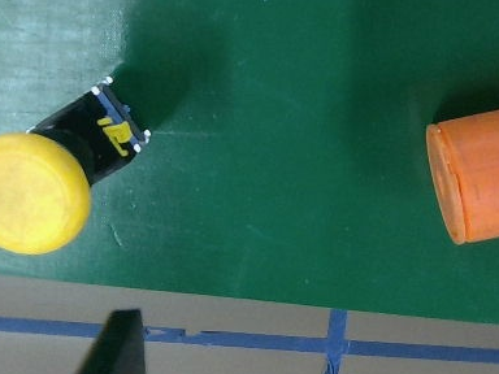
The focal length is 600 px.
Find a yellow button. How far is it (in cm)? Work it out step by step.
Position in the image: (25, 191)
Edges: (25, 134), (25, 253)
Span in the image = 253 - 134 = 119 px
Physical span ≈ 3.9 cm
Distance = focal length · physical span / span in the image = 600 · 3.9 / 119 = 19.7 cm
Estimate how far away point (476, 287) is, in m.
0.261
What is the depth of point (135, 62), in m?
0.236
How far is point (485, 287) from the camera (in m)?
0.261
